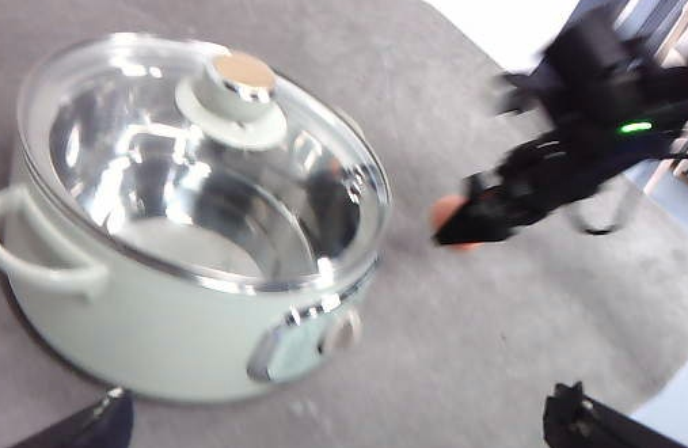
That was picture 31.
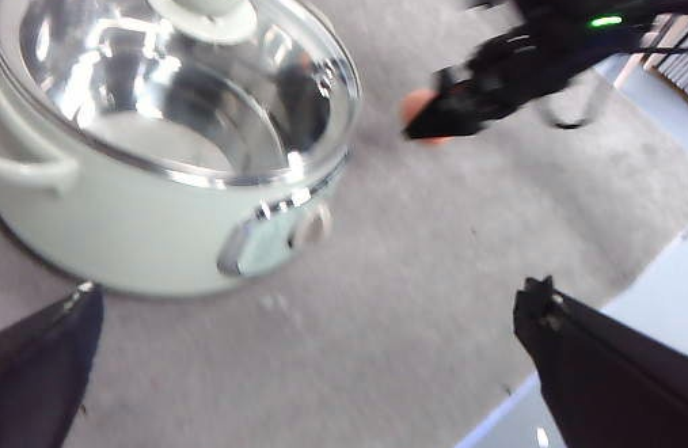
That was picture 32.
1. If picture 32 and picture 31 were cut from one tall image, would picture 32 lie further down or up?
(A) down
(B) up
A
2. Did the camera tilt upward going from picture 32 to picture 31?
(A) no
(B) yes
B
